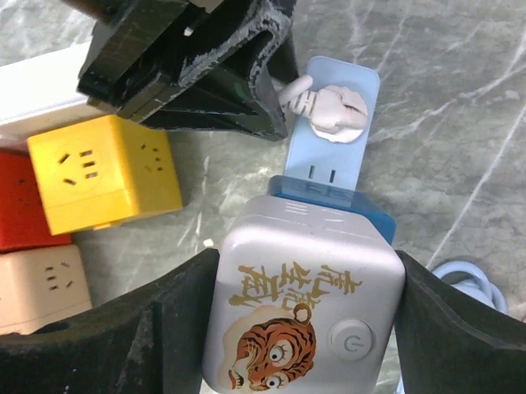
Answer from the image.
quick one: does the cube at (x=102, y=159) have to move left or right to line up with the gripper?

right

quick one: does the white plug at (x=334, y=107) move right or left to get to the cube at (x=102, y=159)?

left

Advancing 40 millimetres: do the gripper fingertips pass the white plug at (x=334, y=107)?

Nope.

